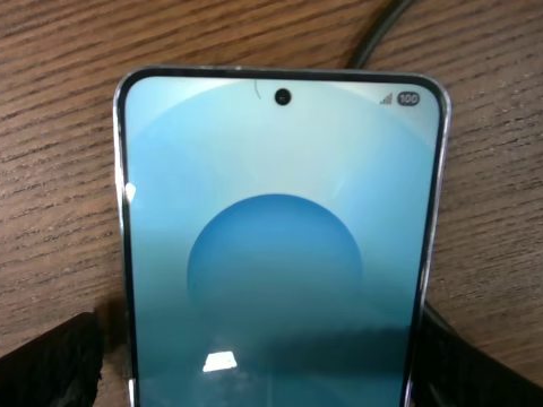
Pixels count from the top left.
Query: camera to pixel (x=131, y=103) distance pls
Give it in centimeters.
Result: 7.6 centimeters.
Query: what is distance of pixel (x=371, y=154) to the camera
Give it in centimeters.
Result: 7.9 centimeters.
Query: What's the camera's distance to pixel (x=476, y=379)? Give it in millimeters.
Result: 69 millimeters.
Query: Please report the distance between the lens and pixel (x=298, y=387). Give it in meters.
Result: 0.089 meters.
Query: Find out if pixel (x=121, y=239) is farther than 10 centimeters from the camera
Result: Nope.
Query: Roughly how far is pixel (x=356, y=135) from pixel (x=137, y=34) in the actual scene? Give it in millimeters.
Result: 56 millimeters.
